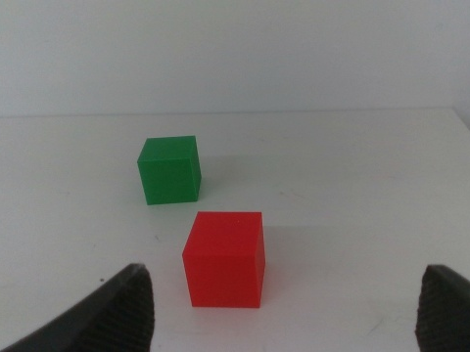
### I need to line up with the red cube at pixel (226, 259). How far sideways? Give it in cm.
left by 3.2 cm

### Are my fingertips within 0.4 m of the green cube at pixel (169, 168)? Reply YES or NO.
YES

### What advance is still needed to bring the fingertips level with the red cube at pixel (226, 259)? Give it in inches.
6.1 in

